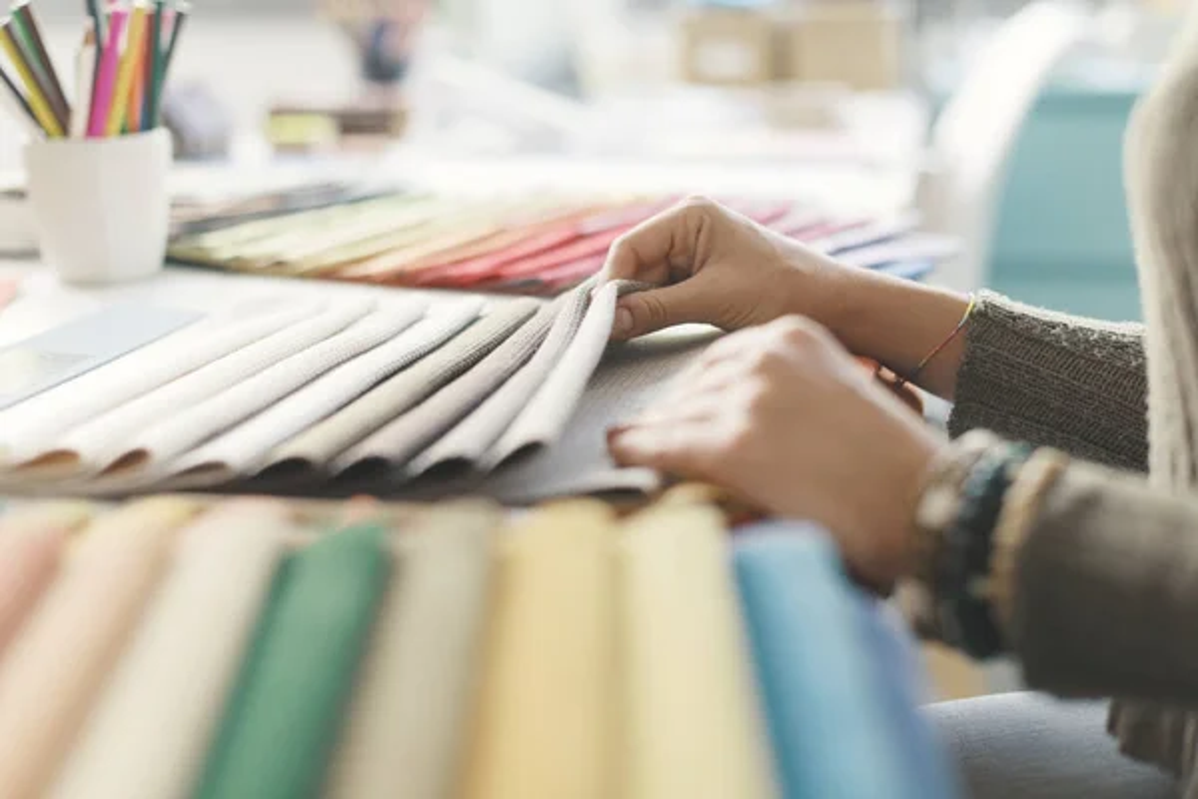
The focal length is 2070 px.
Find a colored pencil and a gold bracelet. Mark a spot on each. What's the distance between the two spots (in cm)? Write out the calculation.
Colored pencil: pixel (84, 82), depth ≈ 139.8 cm
Gold bracelet: pixel (1019, 526), depth ≈ 88.9 cm
Difference across the image ≈ 59.1 cm
Depth difference = 139.8 − 88.9 = 50.9 cm
Distance = √(difference across the image² + depth difference²) = √(59.1² + 50.9²) = 78.0 cm
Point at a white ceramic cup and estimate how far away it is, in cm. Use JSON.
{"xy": [102, 204], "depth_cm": 140.8}
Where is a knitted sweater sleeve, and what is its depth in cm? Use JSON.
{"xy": [1055, 382], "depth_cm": 119.3}
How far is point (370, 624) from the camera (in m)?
0.845
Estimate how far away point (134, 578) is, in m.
0.867
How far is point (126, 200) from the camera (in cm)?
142.0
